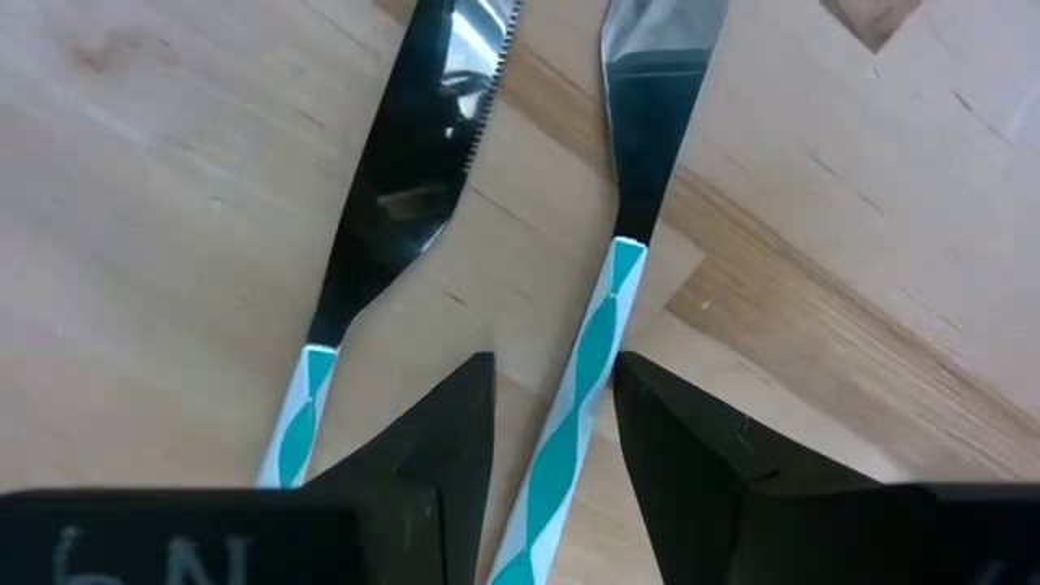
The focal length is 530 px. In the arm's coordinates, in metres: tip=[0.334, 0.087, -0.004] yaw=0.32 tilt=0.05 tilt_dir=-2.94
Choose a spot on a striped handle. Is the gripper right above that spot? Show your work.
Striped handle: at (605, 332)
Going straight down, the gripper lands at: (565, 378)
Gap right in the image ≈ 0.008 m
Gap up in the image ≈ 0.010 m
Image right, in the arm's axes = (cos(yaw), sin(yaw)) = (cos(0.32), sin(0.32)) = (0.949, 0.315)
Image up, in the arm's axes = (-sin(yaw), cos(yaw)) = (-0.315, 0.949)
Move = gap right · image right + gap up · image up = 0.008 · (0.949, 0.315) + 0.010 · (-0.315, 0.949) = (0.004, 0.012) m
New position = tip + move = (0.334, 0.087) + (0.004, 0.012) = (0.338, 0.099) m
Length of the move = √(0.004² + 0.012²) = 0.013 m
Lined up (within 0.02 m)? 0.013 < 0.02, so yes
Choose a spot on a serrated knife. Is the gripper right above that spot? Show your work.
Serrated knife: at (398, 179)
Going straight down, the gripper lands at: (565, 378)
Gap right in the image ≈ -0.031 m
Gap up in the image ≈ 0.041 m
Image right, in the arm's axes = (cos(yaw), sin(yaw)) = (cos(0.32), sin(0.32)) = (0.949, 0.315)
Image up, in the arm's axes = (-sin(yaw), cos(yaw)) = (-0.315, 0.949)
Move = gap right · image right + gap up · image up = -0.031 · (0.949, 0.315) + 0.041 · (-0.315, 0.949) = (-0.042, 0.029) m
New position = tip + move = (0.334, 0.087) + (-0.042, 0.029) = (0.292, 0.116) m
Length of the move = √((-0.042)² + 0.029²) = 0.051 m
Lined up (within 0.02 m)? 0.051 ≥ 0.02, so no
